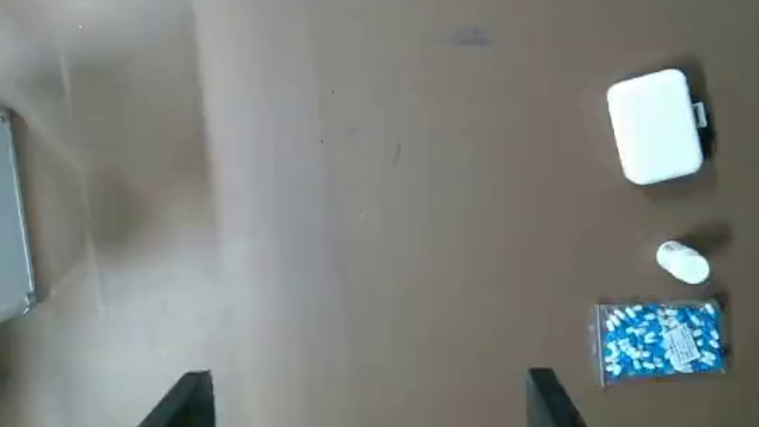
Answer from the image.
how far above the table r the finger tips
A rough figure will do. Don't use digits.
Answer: eighteen inches
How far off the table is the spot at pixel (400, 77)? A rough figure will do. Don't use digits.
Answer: zero inches
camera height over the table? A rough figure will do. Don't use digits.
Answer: twenty-three inches
